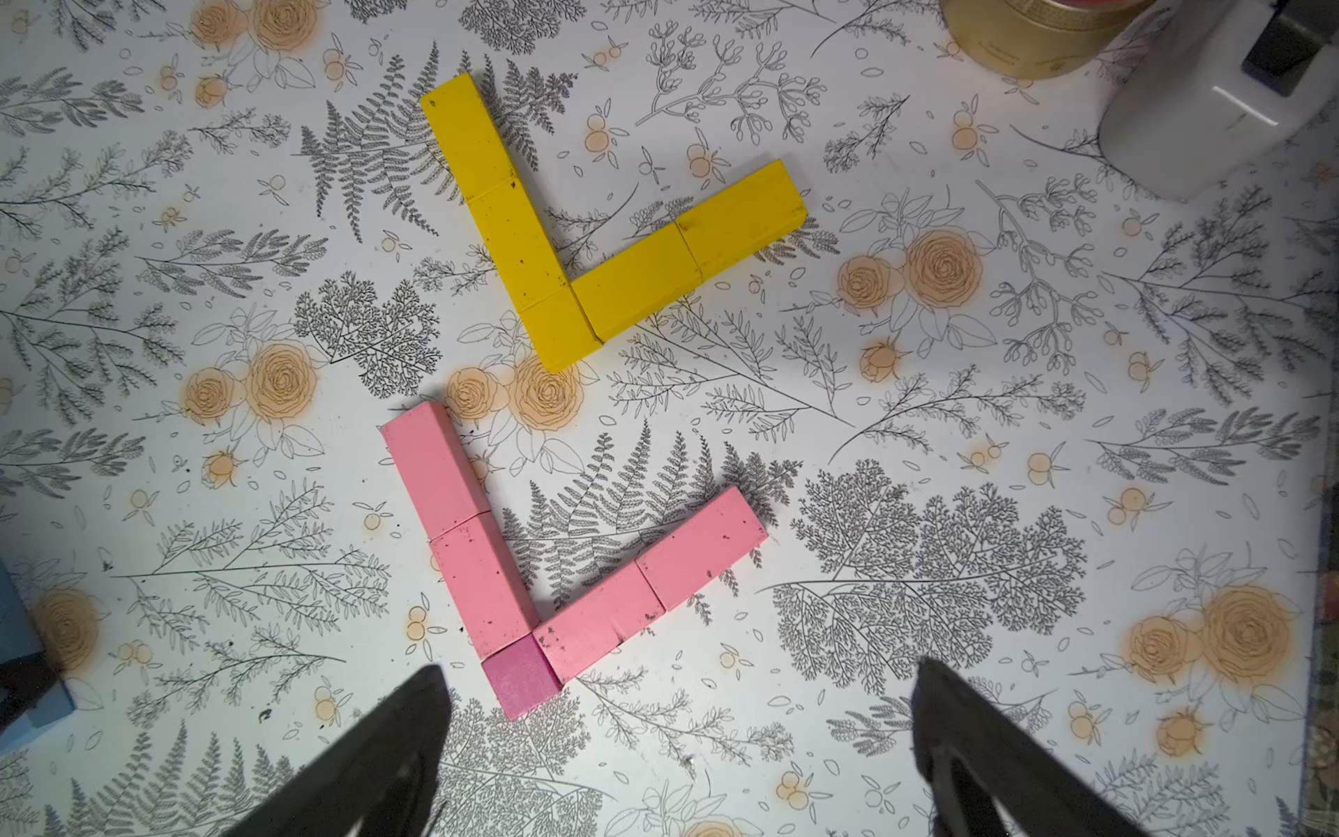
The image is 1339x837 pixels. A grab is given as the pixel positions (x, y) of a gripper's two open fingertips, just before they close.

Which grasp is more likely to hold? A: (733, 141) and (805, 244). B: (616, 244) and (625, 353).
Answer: B

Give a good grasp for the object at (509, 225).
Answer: [[459, 228], [553, 193]]

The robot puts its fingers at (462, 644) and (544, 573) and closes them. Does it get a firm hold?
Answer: Yes

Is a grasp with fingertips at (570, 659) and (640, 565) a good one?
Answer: No

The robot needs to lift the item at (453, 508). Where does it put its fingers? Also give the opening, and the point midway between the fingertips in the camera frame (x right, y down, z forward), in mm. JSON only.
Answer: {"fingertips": [[589, 554], [621, 670]], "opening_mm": 57, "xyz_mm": [-36, 91, 242]}

